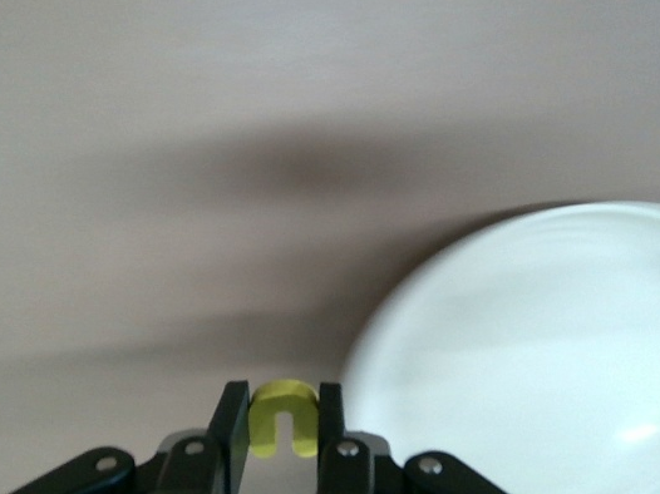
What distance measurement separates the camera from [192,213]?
21.0 cm

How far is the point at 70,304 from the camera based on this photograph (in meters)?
0.222

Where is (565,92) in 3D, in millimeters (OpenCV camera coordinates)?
(96, -63, 198)

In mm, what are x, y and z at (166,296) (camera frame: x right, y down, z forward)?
(-75, 23, 221)

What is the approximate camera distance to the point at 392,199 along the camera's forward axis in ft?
0.687

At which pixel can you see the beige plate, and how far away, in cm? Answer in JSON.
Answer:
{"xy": [541, 361], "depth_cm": 22.9}

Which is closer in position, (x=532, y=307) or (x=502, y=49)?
(x=502, y=49)

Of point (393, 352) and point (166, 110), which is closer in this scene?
point (166, 110)

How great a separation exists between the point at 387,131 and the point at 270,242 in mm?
69

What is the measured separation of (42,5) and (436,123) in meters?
0.164

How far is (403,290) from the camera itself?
21.4 centimetres

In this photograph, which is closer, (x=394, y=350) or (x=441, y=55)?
(x=441, y=55)

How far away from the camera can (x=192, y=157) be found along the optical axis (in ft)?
0.667

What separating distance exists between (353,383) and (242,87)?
0.439ft

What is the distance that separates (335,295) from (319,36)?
4.34 inches

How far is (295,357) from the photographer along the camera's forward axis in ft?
0.758

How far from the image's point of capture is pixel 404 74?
0.195 m

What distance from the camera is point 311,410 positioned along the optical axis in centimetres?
15.3
